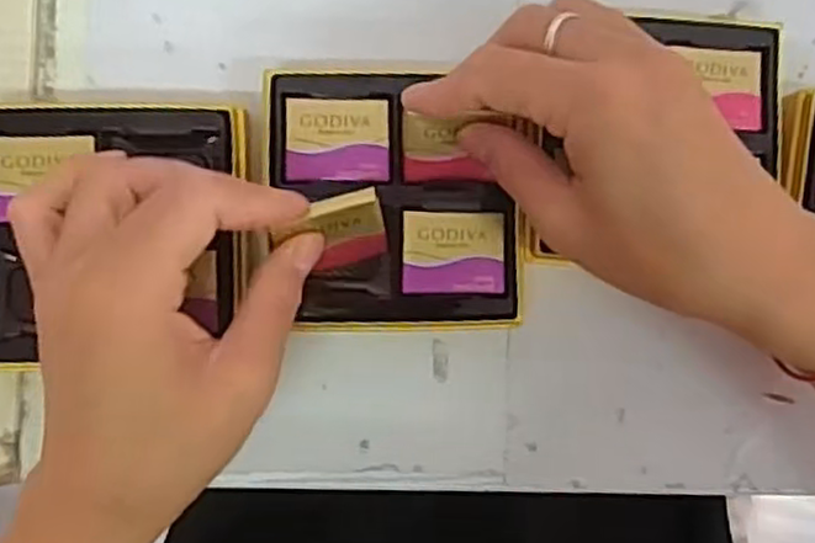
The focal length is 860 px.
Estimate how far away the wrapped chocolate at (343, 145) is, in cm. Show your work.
Endpoints: (284, 139), (389, 139)
True size ~ 3.9 cm
Size in the image = 389 - 284 = 105 px
Depth = focal length * true size / size in the image = 860 * 3.9 / 105 = 31.9 cm
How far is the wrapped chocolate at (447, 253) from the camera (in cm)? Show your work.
Endpoints: (402, 253), (504, 253)
True size ~ 3.8 cm
Size in the image = 504 - 402 = 102 px
Depth = focal length * true size / size in the image = 860 * 3.8 / 102 = 32.0 cm
